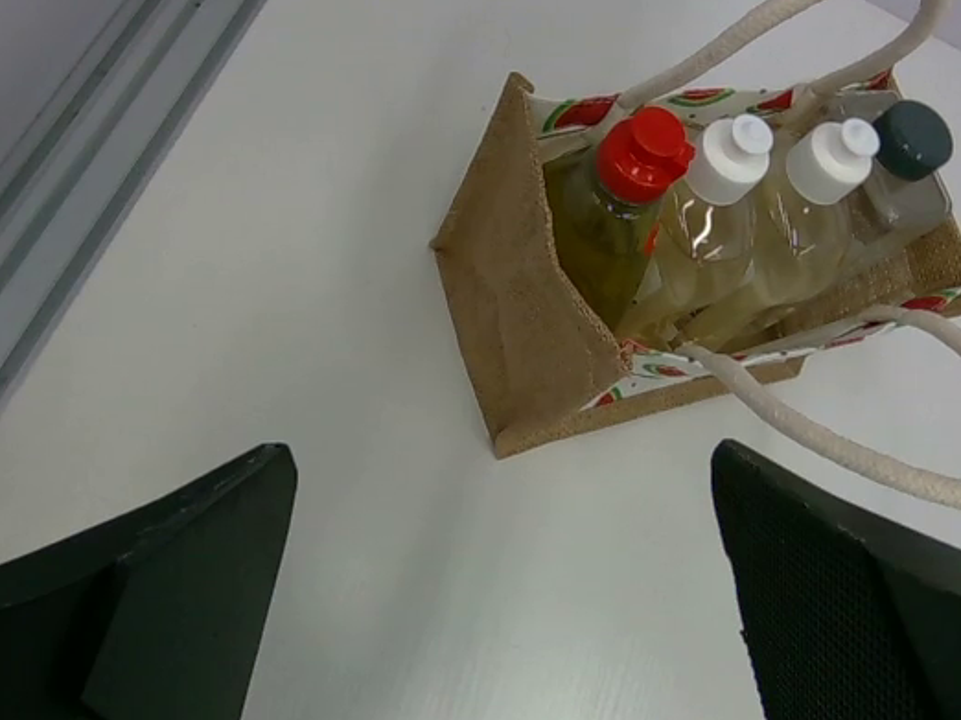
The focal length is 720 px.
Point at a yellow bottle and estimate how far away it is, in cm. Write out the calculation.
Pixel: (803, 223)
Edges: (746, 327), (854, 117)
Span in pixels = √((854 − 746)² + (327 − 117)²) = 236 px
Real span ≈ 11.2 cm
Distance = focal length × real span ÷ span in pixels = 720 × 11.2 ÷ 236 = 34.2 cm
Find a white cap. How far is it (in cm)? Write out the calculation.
Pixel: (827, 164)
Edges: (812, 131), (857, 186)
Span in pixels = √((857 − 812)² + (186 − 131)²) = 71 px
Real span ≈ 3.0 cm
Distance = focal length × real span ÷ span in pixels = 720 × 3.0 ÷ 71 = 30.4 cm
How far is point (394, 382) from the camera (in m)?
0.413
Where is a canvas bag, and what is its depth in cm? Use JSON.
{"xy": [553, 376], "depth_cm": 32.6}
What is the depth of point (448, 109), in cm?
48.0
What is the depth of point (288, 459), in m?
0.149
